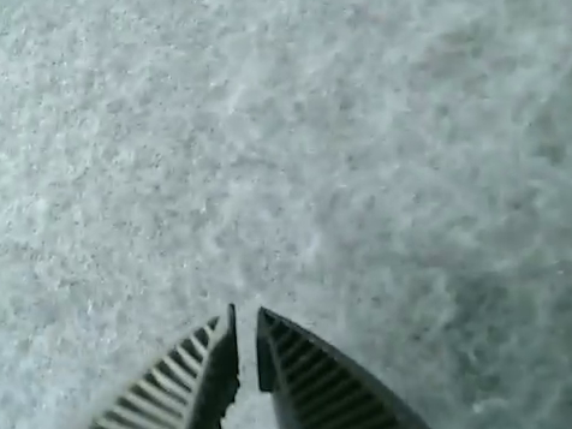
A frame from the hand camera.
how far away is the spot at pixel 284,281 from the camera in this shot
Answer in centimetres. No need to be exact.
17 cm.
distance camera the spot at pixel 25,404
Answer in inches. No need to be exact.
8 in.
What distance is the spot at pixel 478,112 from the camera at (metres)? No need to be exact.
0.16 m.
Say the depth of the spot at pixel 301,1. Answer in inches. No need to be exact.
8 in.
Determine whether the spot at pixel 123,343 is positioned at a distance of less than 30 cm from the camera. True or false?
True.
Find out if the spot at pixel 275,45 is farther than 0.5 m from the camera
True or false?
False.
